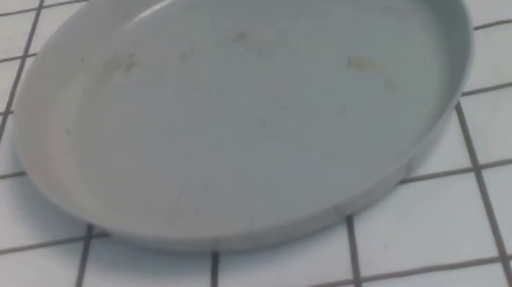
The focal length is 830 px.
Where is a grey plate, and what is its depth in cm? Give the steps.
Pixel: (248, 90)
Edge pixels: (20, 153), (471, 30)
Apparent size = sqrt((471 - 20)**2 + (153 - 30)**2) = 467 px
Physical size ~ 19.3 cm
Depth = focal length * physical size / apparent size = 830 * 19.3 / 467 = 34.3 cm
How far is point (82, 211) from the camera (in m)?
0.315
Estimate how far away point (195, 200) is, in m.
0.325
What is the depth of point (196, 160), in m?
0.342
